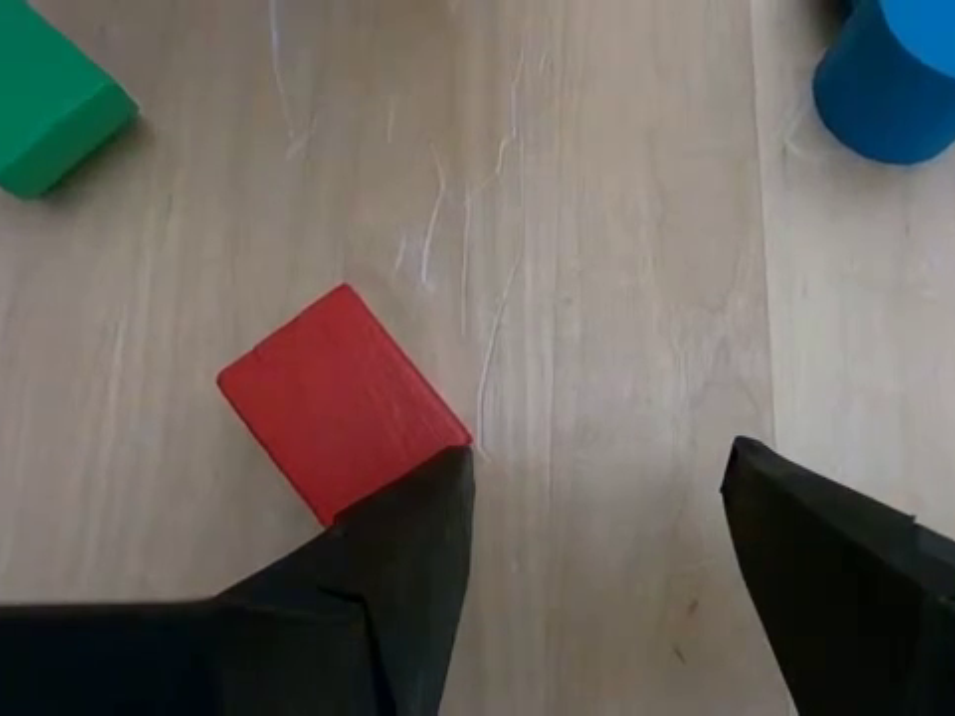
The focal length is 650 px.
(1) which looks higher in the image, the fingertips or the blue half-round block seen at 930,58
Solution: the blue half-round block seen at 930,58
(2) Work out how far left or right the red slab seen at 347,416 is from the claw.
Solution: 0.046 metres to the left
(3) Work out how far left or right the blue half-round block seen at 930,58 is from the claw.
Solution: 0.065 metres to the right
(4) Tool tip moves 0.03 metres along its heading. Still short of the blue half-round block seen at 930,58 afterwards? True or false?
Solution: true
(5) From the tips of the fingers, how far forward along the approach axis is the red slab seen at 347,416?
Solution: about 0.008 metres
